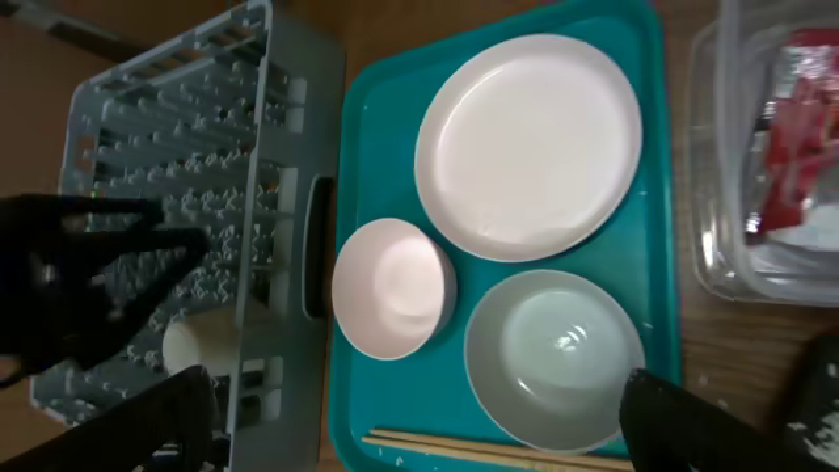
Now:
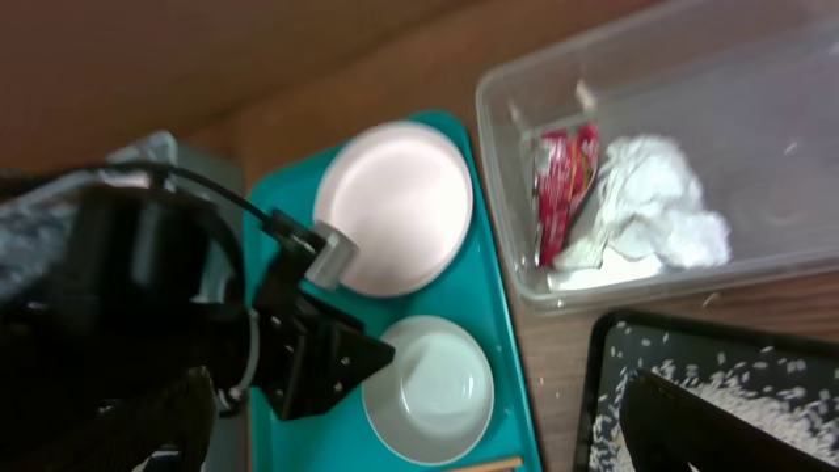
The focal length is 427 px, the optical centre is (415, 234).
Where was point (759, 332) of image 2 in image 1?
out of view
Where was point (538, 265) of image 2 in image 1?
[752, 234]
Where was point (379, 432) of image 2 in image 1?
[478, 392]
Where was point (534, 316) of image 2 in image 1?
[710, 296]
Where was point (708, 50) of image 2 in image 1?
out of view
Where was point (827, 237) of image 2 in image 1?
out of view
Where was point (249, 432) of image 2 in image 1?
[329, 347]
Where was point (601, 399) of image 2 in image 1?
[795, 427]
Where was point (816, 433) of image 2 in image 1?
out of view
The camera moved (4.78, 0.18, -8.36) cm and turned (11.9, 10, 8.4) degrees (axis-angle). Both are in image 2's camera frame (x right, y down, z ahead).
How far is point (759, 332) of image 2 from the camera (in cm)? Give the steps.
Same point in image 1: out of view, so can't triangulate
Estimated depth ≈ 30.9 cm
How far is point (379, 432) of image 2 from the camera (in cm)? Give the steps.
Same point in image 1: (478, 392)
Lens distortion: small
Without the rotation = (478, 392) rotated by (-11.9, -10, -8.4) degrees = (437, 492)
Shift in y = 492 − 432 = 60 px
Pixels from centre = 492 − 234 = 258 px
Depth = (focal length × move down − pixels from centre × move ahead) ÷ shift = (427 × 0.18 − 258 × (-8.36)) ÷ 60 = (76.86 − (-2156.88)) ÷ 60 = 2233.74 ÷ 60 = 37.2 cm
